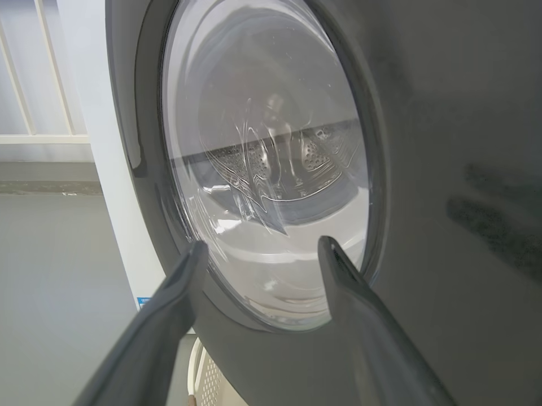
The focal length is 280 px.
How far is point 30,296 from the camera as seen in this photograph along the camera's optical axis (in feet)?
2.24

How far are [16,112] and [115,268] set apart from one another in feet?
2.84

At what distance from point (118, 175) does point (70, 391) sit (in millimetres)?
420

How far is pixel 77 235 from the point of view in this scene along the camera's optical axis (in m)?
0.92

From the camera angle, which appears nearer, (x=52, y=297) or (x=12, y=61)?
(x=52, y=297)

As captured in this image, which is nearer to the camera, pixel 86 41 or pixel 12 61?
pixel 86 41

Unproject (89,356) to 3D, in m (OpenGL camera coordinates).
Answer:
(-0.368, -0.313, -0.556)

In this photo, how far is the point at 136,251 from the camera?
48.2 centimetres

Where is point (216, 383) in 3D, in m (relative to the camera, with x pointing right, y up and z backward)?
(-0.099, -0.330, -0.508)

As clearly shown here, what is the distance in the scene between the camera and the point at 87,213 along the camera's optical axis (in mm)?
1044

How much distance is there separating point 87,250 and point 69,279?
12.6 centimetres

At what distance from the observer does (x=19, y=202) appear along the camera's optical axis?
1.10 metres

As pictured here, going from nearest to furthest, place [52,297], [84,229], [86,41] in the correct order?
1. [86,41]
2. [52,297]
3. [84,229]

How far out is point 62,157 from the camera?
1.27 meters

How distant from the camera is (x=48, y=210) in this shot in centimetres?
105.3

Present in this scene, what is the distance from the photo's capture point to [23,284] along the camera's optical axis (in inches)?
28.19

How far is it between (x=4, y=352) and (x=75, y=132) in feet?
2.97

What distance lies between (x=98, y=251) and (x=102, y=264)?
7.7cm

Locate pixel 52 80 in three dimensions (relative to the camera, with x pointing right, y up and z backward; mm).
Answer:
(-855, 481, -1045)

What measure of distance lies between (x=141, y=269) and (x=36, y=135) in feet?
3.51

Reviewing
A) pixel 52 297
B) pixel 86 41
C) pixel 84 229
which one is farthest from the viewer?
pixel 84 229

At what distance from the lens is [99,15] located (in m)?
0.33
